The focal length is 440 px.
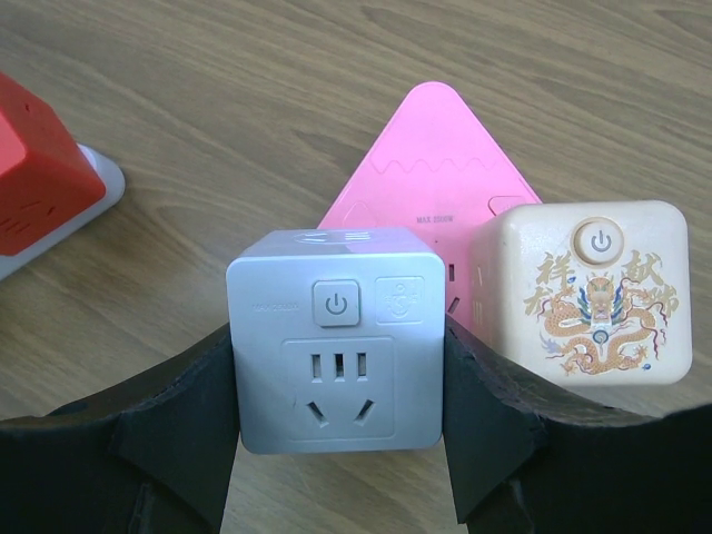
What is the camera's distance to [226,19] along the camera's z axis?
0.274 metres

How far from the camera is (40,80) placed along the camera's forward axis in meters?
0.271

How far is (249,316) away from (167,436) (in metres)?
0.039

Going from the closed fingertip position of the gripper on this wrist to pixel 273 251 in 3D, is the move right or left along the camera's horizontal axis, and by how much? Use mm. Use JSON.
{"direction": "left", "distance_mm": 18}

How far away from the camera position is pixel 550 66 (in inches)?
9.98

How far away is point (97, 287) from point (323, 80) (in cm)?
17.3

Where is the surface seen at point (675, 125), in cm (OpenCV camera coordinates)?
(17.6, -8.0, 24.0)

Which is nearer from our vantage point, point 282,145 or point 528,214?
point 528,214

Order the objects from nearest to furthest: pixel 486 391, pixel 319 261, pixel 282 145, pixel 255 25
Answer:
1. pixel 486 391
2. pixel 319 261
3. pixel 282 145
4. pixel 255 25

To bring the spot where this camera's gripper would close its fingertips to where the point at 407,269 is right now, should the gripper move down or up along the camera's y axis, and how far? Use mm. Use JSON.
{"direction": "up", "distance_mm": 19}

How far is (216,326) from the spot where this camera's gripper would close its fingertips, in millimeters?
104

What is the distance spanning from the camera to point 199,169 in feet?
0.818

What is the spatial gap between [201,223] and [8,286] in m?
0.112

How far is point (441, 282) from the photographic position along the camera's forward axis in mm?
116

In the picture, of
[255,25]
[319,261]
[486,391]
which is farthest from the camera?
[255,25]

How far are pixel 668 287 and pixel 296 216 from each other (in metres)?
0.170

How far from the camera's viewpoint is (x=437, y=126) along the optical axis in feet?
0.627

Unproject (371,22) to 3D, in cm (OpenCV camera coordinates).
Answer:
(0.8, -15.2, 26.7)

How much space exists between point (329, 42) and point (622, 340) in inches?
9.07

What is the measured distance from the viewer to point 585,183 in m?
0.234

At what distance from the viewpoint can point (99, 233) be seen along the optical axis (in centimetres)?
24.3

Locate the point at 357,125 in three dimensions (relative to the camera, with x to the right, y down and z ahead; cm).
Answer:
(0.0, -8.3, 25.1)

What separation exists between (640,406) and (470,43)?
217 mm

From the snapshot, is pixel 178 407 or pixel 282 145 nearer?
pixel 178 407

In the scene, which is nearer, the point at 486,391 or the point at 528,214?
the point at 486,391

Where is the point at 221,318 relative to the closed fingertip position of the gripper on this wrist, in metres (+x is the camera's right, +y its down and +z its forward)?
(-0.065, 0.006, 0.078)

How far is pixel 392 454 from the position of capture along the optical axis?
20.7cm
